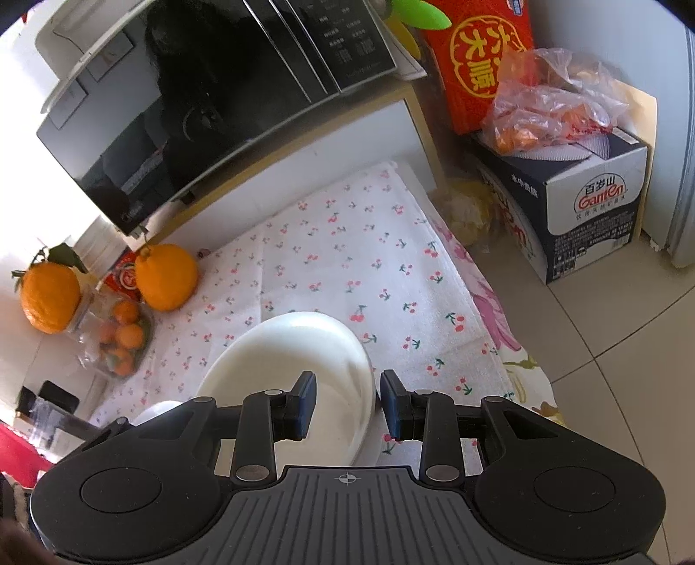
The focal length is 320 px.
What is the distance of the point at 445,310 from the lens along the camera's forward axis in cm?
24.4

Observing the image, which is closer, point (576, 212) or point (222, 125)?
point (222, 125)

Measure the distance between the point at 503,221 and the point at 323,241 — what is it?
1.445 feet

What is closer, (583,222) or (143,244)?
(583,222)

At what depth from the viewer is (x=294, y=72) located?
11.84 inches

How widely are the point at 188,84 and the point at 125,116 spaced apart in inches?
3.71

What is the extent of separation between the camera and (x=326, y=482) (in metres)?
0.054

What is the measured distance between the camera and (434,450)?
0.211 feet

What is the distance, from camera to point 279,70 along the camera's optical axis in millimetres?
299

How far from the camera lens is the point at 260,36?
26.3 cm

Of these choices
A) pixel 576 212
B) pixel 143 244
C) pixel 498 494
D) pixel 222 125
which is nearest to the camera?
pixel 498 494

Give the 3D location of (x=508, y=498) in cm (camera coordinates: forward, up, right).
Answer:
(4.6, -3.6, 2.9)

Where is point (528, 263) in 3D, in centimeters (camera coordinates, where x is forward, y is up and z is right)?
(58.0, 7.4, 36.3)

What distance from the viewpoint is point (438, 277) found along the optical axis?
264mm

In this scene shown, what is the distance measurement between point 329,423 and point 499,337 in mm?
135

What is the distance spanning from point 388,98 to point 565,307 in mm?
463

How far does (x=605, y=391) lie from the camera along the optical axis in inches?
15.10

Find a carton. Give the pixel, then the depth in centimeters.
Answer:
(587, 208), 40.7 centimeters
